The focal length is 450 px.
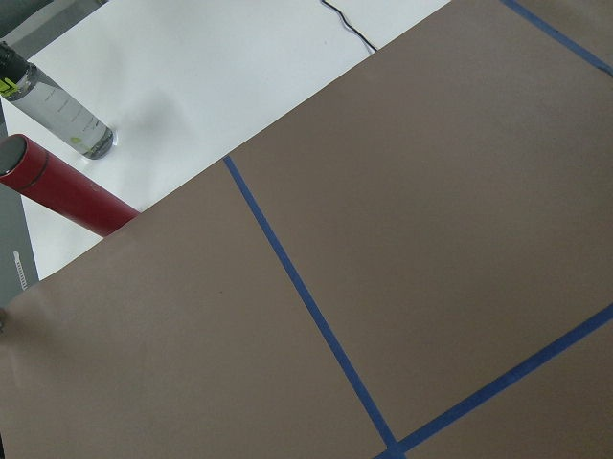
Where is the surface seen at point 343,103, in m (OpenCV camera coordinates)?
(0.046, -0.163, 0.565)

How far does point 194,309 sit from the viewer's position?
1.684ft

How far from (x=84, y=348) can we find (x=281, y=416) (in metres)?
0.267

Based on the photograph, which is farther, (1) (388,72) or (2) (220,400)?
(1) (388,72)

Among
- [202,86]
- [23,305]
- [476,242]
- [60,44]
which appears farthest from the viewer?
[60,44]

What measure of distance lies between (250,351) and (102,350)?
7.61 inches

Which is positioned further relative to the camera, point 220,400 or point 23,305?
point 23,305

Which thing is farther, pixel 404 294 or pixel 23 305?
pixel 23 305

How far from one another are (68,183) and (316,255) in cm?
34.0

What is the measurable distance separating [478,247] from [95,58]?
880 millimetres

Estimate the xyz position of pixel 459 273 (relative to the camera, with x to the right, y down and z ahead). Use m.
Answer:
(0.150, 0.040, 0.438)

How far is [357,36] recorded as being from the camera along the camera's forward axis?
0.738m

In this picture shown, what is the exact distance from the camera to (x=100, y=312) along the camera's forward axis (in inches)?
21.77

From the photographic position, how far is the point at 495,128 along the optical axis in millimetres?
487

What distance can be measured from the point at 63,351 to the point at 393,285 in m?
0.408

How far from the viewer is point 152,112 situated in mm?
817

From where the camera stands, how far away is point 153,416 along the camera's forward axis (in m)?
0.477

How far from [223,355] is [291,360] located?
0.078m

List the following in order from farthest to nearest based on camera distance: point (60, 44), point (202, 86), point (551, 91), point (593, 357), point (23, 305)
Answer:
1. point (60, 44)
2. point (202, 86)
3. point (23, 305)
4. point (551, 91)
5. point (593, 357)

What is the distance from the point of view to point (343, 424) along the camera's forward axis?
416 millimetres

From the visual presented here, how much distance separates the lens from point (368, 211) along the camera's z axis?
49.5 centimetres

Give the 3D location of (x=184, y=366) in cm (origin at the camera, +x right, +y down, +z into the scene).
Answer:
(-13.5, 14.8, 48.9)

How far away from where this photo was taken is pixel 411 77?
1.798ft
